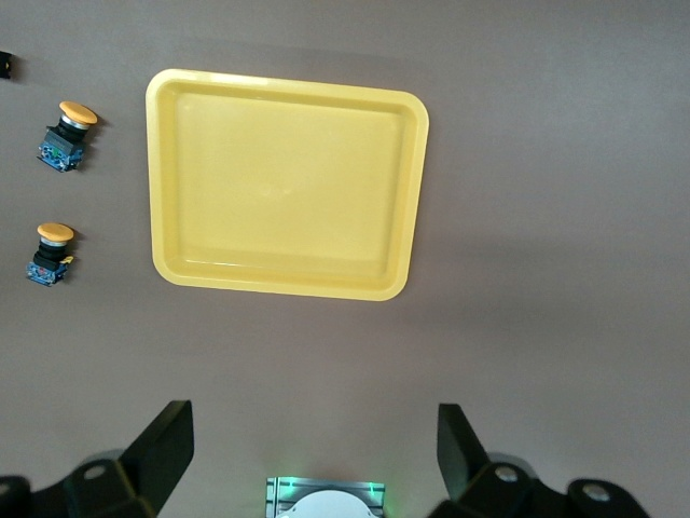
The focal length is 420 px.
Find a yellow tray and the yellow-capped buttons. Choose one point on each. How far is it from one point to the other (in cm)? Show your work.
Yellow tray: at (287, 183), depth ≈ 54.1 cm
Yellow-capped buttons: at (49, 251), depth ≈ 53.4 cm
Offset across the image ≈ 32.0 cm
Depth offset = 54.1 − 53.4 = 0.7 cm
Total distance = √(offset across the image² + depth offset²) = √(32.0² + 0.7²) = 32.0 cm
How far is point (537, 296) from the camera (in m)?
0.591
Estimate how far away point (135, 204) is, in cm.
54.6
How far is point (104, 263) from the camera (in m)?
0.569
